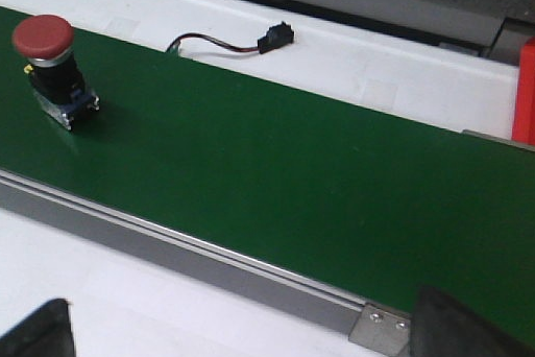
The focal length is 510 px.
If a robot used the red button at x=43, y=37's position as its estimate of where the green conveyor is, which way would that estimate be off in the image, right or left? left
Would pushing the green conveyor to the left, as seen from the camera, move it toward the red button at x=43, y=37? yes
